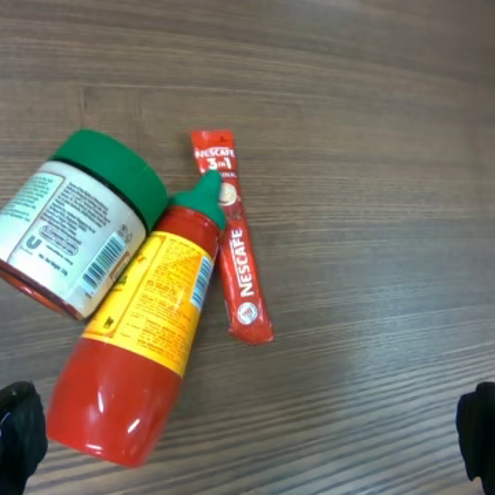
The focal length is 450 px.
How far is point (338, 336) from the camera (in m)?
0.340
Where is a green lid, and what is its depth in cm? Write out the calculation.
Position in the image: (90, 149)
Opposite edges: (69, 138), (164, 208)
Apparent size = sqrt((164 - 69)^2 + (208 - 138)^2) = 118 px
Physical size ≈ 6.1 cm
Distance = focal length * physical size / apparent size = 450 * 6.1 / 118 = 23.3 cm
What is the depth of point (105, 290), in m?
0.229
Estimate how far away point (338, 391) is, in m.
0.330
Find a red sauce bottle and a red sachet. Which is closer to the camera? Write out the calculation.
Red sauce bottle: at (114, 396), depth ≈ 21.0 cm
Red sachet: at (212, 142), depth ≈ 31.7 cm
Depths: 21.0 < 31.7
Answer: red sauce bottle
